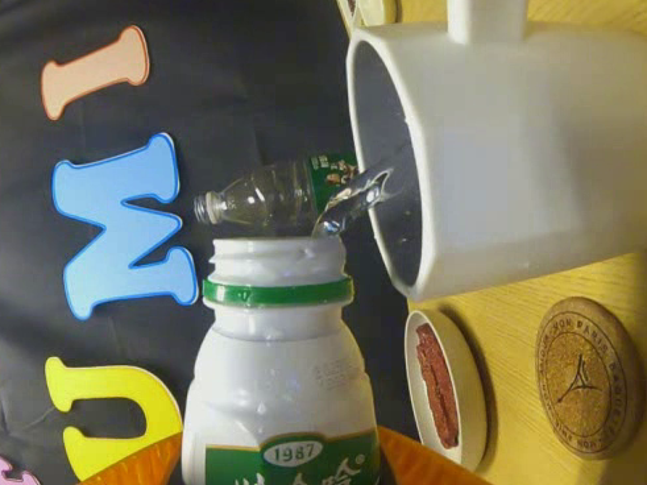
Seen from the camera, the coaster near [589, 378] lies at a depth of 19 cm.
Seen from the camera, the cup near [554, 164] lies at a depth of 9 cm.
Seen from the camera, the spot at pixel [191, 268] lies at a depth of 76 cm.
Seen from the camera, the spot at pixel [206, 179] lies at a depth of 77 cm.
